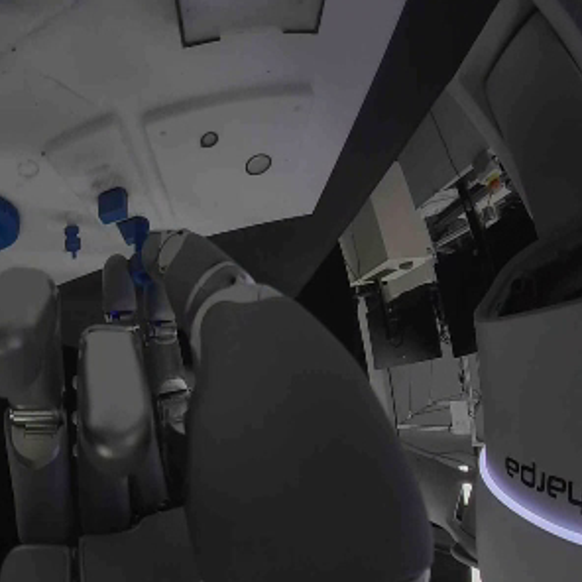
Is the spot at (258,109) nearer to the point the photo was taken from than the spot at (323,183)?
yes
Estimate the true distance between the spot at (144,93) and the spot at (329,122).
approximately 0.141 metres
What distance is the spot at (107,154) from the camera at?
approximately 0.142 metres
How far is the spot at (120,61) from where the picture was taken?
approximately 0.104 metres
The spot at (77,262): how much farther than the spot at (144,93)?
approximately 0.098 metres
Give the depth of the spot at (329,122) relative to the camera.
approximately 0.209 metres
